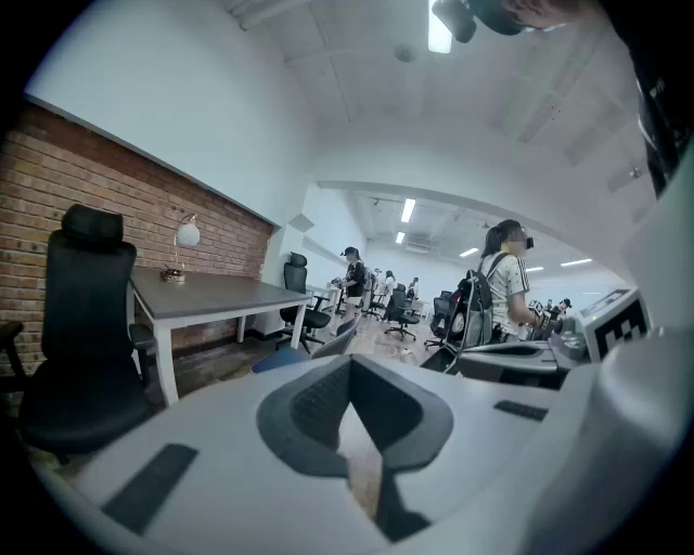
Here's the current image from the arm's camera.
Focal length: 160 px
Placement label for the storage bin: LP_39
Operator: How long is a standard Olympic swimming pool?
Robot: A standard Olympic swimming pool is 50 metres long.
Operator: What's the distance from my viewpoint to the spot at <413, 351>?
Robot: 2.50 m
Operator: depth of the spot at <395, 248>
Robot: 5.30 m
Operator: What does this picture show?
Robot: It shows a fisheye view of a bright office-like room with furniture, several people and a pale device close to the camera.
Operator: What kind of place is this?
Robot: It is a large indoor office-like room with white walls and a brick section on the left.
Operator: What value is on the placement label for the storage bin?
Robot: The placement label for the storage bin is LP_39.
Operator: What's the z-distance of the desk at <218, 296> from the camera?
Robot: 0.71 m
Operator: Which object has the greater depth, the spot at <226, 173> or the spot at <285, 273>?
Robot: the spot at <285, 273>
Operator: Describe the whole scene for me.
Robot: A wide, round-edged view shows a bright room with office chairs and a table with a lamp on it beside a brick wall. Several people are standing further back, including one with a ponytail and a backpack on the right. Part of a pale device with a dark opening fills the foreground.
